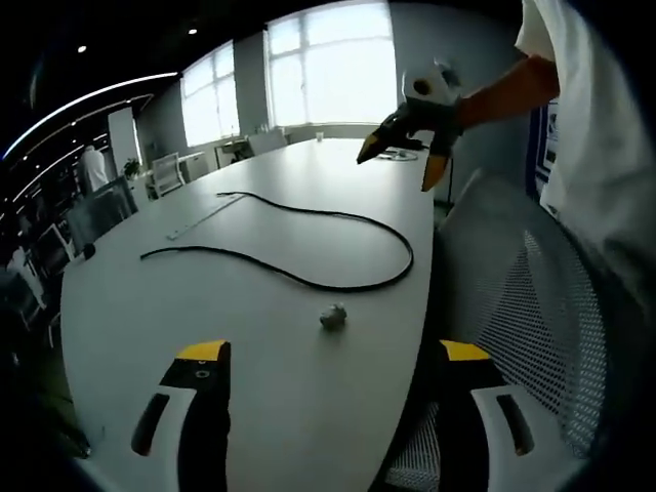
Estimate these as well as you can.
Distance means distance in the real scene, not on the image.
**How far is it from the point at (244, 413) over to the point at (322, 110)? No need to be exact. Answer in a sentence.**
The vector from the point at (244, 413) to the point at (322, 110) has a length of 294 centimetres.

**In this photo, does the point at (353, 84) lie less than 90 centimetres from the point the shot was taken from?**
nope

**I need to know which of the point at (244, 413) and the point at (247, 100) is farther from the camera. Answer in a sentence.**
Between the point at (247, 100) and the point at (244, 413), the one that lies farther from the camera is the point at (247, 100).

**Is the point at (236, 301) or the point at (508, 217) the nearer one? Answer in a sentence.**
Of the point at (236, 301) and the point at (508, 217), the one in front from the camera's view is the point at (508, 217).

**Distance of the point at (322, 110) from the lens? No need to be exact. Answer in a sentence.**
The point at (322, 110) is at a depth of 238 centimetres.

